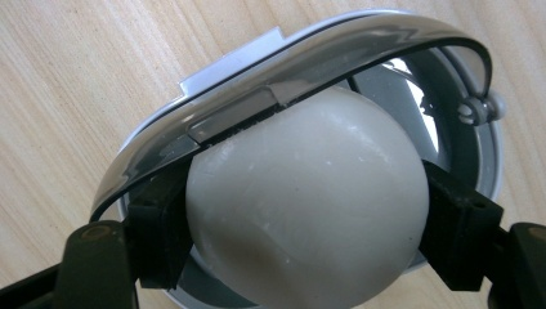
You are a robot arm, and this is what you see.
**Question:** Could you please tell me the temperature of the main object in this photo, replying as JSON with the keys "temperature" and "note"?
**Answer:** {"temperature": null, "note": "I'm sorry, but the temperature can't be determined from this photo."}

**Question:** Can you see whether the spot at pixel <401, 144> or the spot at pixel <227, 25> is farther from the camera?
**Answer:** spot at pixel <227, 25>

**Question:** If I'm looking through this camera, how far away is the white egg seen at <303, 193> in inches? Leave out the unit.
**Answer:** 2.7

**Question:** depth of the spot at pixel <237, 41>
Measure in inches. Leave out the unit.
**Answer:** 4.9

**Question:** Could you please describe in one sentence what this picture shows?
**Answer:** A black gripper holds a smooth, pale, egg-shaped object over a grey container with a curved, see-through grey handle or cover, on a light wood-grain surface.

